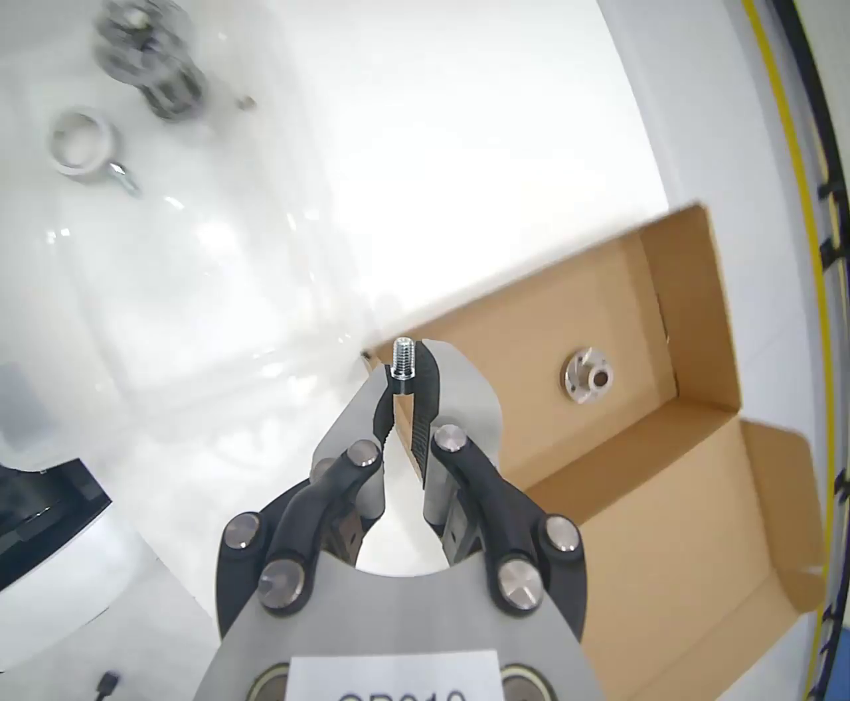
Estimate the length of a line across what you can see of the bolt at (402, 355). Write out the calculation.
Actual size ≈ 1.6 cm
Edges: (402, 337), (402, 380)
Size in pixels = 380 − 337 = 43 px
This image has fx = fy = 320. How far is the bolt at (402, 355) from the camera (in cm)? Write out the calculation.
Depth = focal length × actual size / size in pixels = 320 × 1.6 / 43 = 11.9 cm
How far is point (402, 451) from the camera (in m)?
0.29
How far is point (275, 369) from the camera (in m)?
0.26
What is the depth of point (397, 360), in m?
0.12
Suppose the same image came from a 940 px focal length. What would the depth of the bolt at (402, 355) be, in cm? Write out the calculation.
Depth = focal length × actual size / size in pixels = 940 × 1.6 / 43 = 35.0 cm
